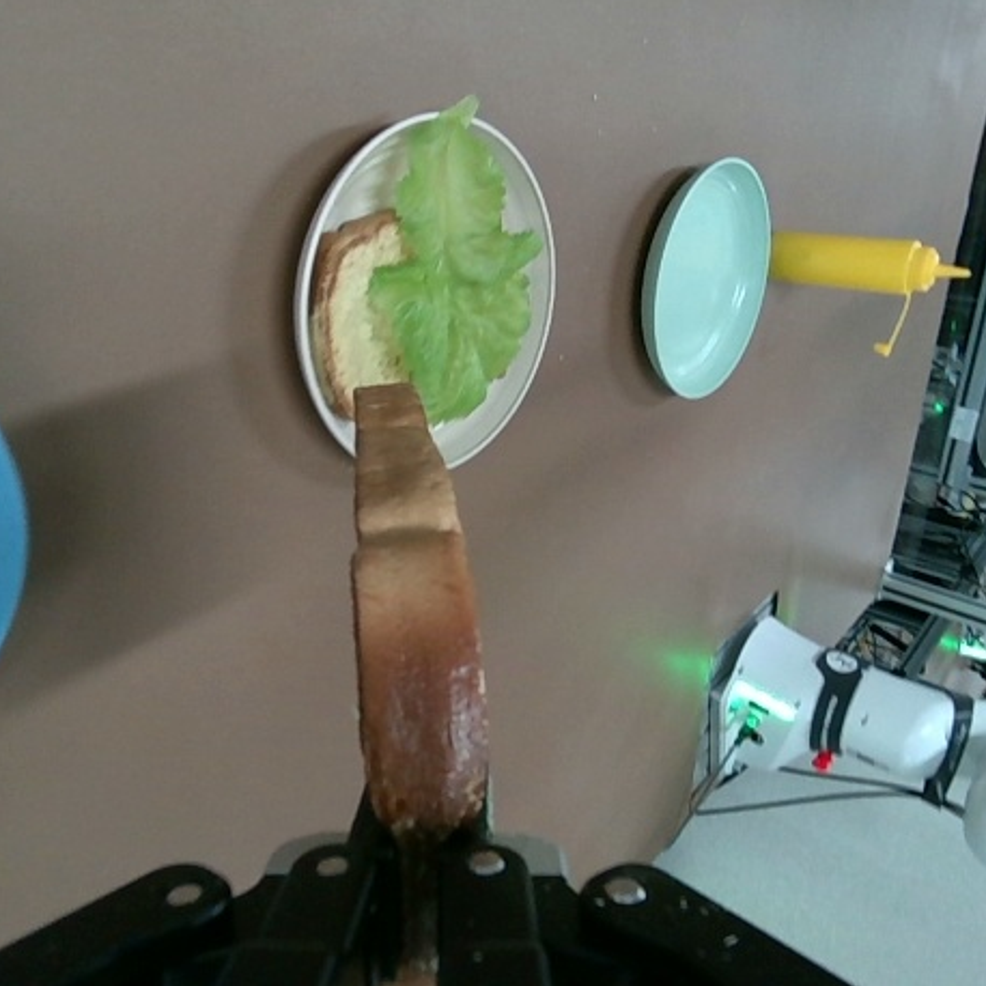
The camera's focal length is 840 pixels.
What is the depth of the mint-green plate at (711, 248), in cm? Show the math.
Actual size ≈ 19.9 cm
Edges: (682, 394), (729, 157)
Size in the image = √((729 - 682)² + (394 - 157)²) = 242 px
Distance = focal length × actual size / size in the image = 840 × 19.9 / 242 = 69.1 cm
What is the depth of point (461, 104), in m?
0.431
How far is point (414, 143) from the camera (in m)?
0.426
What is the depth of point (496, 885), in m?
0.111
